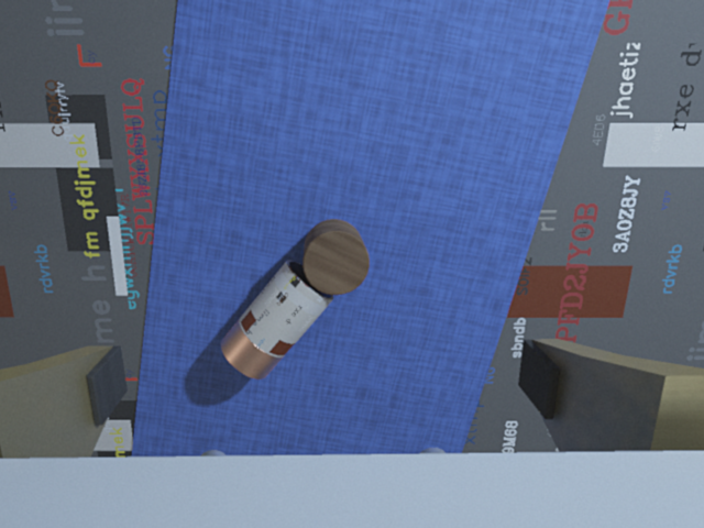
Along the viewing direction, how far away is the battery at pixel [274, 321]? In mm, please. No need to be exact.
242
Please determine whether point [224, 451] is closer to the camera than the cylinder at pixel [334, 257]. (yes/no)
No
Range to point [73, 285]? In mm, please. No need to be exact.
262
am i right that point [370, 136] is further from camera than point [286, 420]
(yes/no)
No
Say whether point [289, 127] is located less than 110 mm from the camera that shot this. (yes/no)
No
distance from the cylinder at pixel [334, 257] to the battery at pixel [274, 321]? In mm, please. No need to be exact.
47
